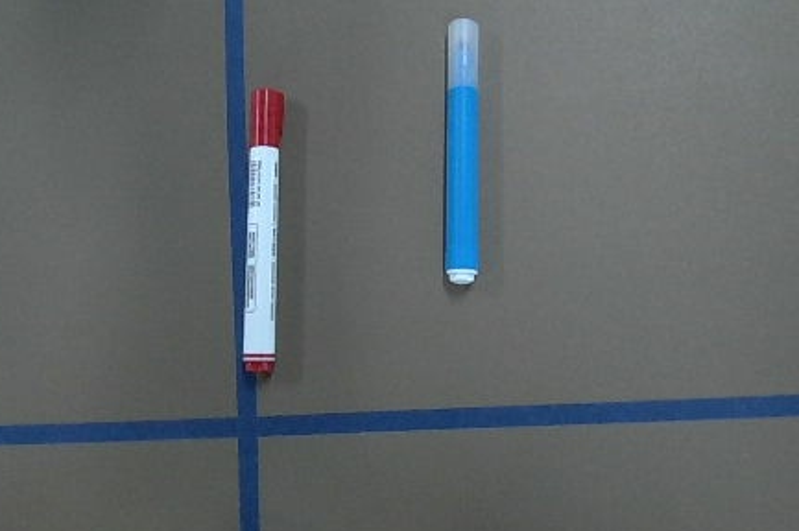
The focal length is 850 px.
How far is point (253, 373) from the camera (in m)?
0.43
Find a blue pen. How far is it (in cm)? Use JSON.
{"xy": [462, 251], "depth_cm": 41.0}
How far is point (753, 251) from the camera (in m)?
0.40
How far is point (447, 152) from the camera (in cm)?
42.9
